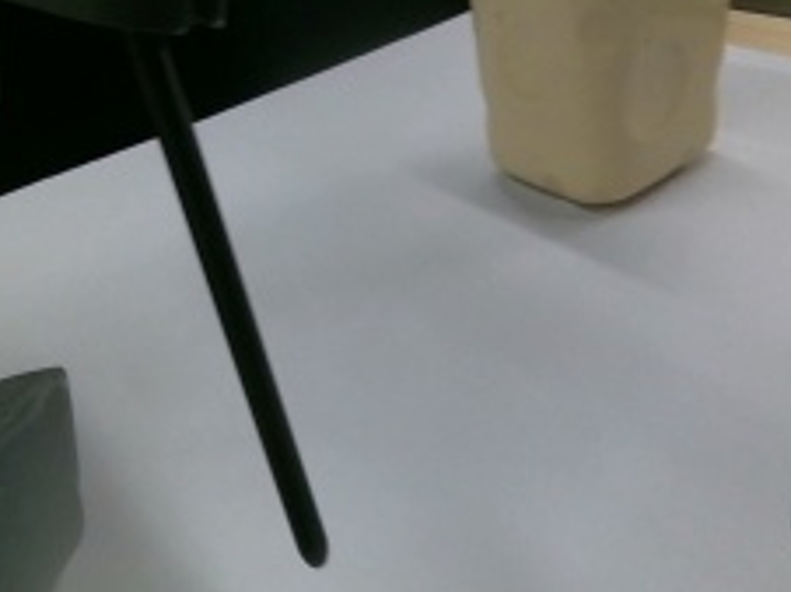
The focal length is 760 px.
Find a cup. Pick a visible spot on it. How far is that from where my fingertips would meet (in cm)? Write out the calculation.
Where the fingertips would meet: pixel (429, 389), depth ~ 11.2 cm
Cup: pixel (600, 1), depth ~ 26.6 cm
Forward = object depth - fingertip depth = 26.6 - 11.2 = 15.4 cm
Right of the fingertips ~ 7.2 cm
Down from the fingertips ~ -12.7 cm
Total distance = sqrt(forward**2 + right**2 + down**2) = sqrt(15.4**2 + 7.2**2 + (-12.7)**2) = 21.2 cm
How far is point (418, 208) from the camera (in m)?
0.358
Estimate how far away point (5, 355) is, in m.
0.332
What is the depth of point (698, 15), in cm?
28.7
